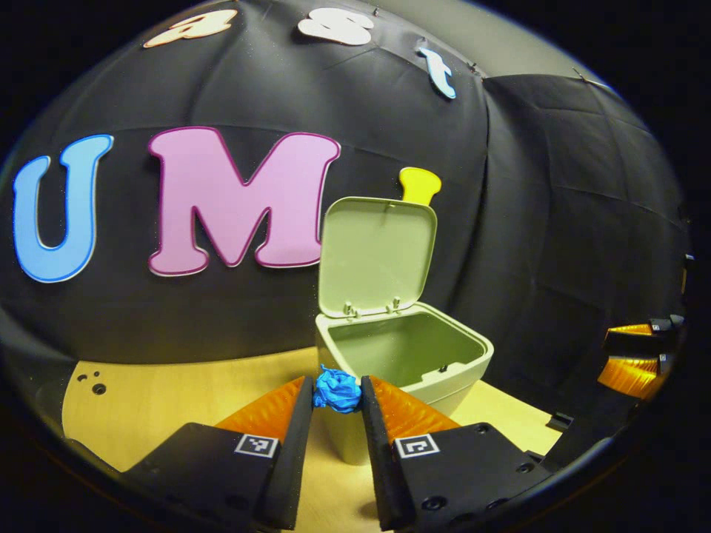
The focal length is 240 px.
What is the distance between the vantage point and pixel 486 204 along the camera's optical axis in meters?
0.857

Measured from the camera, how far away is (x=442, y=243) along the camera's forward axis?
0.757 metres

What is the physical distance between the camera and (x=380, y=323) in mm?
379

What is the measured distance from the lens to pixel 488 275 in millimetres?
900

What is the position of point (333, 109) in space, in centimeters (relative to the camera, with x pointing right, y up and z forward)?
(-3.5, 36.6, 38.3)

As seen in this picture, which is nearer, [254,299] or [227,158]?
[227,158]

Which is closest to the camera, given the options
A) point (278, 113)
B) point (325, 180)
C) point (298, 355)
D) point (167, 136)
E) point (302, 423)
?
point (302, 423)

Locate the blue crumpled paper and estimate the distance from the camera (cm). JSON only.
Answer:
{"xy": [337, 389], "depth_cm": 11.7}

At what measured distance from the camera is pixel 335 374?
13.3 cm

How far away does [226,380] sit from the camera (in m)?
0.458

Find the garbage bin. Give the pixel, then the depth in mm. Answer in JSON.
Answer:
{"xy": [404, 360], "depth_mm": 431}

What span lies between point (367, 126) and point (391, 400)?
53.9cm

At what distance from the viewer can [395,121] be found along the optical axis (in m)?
0.465

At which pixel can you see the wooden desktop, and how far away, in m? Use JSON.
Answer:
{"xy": [169, 400], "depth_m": 0.329}

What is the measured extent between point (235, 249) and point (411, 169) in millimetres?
468

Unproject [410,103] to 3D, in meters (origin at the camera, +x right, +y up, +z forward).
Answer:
(0.159, 0.490, 0.475)

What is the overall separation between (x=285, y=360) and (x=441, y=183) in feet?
2.408

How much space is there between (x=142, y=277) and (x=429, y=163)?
744mm

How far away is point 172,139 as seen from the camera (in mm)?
241

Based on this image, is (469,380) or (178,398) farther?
(178,398)
